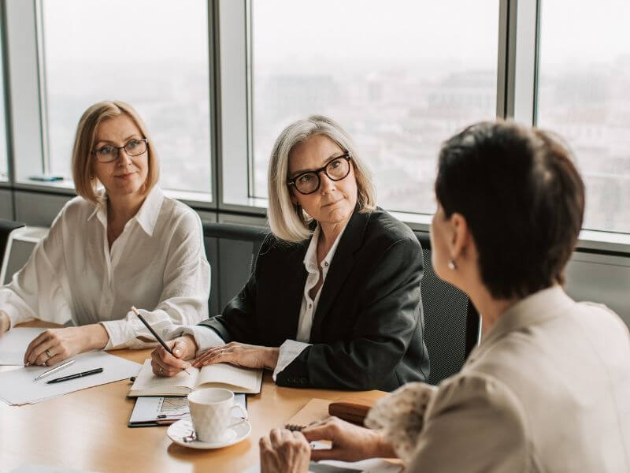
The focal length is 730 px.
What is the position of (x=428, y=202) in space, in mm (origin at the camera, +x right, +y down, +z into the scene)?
(445, -134, 2869)

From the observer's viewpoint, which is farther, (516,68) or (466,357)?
(516,68)

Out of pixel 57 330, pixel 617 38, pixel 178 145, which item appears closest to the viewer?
pixel 57 330

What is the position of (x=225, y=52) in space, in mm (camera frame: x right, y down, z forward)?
(-388, -797, 3180)

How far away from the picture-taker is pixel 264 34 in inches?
128

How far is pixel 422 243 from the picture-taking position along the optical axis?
6.75ft

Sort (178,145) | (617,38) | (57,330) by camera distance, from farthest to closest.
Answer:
(178,145), (617,38), (57,330)

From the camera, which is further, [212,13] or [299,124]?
[212,13]

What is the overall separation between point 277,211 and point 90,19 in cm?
231

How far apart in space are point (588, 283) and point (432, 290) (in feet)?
2.18

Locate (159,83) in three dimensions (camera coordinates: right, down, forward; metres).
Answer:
(-0.77, -0.75, 3.61)

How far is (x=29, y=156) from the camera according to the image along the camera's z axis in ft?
13.3

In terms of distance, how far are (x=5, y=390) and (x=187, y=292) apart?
2.16 feet

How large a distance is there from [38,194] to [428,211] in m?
2.19

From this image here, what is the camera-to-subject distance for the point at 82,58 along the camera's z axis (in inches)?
154

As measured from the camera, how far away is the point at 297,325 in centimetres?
202

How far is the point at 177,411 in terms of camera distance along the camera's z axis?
1.57m

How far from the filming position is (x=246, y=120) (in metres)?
3.31

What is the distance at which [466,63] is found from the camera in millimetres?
2705

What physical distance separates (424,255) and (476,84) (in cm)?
94

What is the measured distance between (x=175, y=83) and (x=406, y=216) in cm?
141

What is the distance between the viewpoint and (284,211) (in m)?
2.08

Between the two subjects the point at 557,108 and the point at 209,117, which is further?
the point at 209,117
